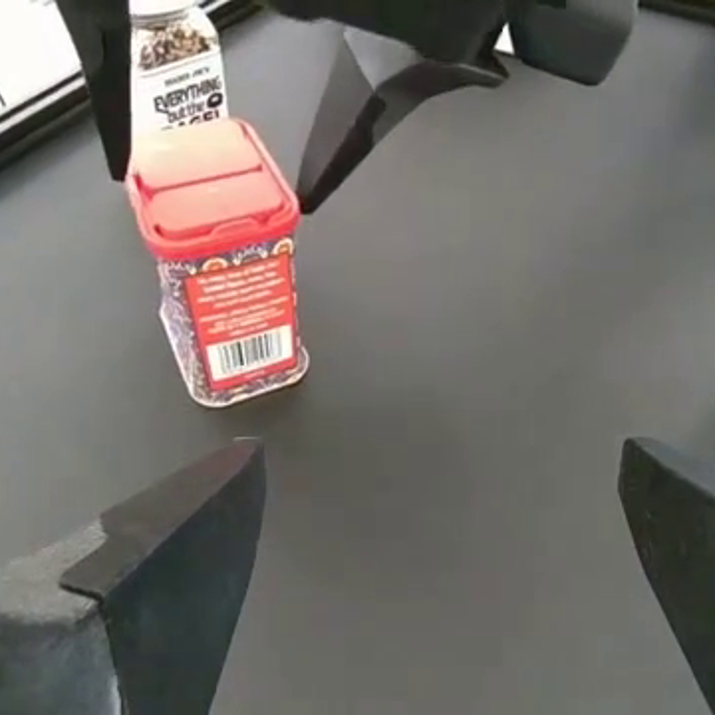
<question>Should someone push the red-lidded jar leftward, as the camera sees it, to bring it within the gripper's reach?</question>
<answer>no</answer>
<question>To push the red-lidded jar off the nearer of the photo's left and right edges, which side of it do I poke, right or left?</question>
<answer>right</answer>
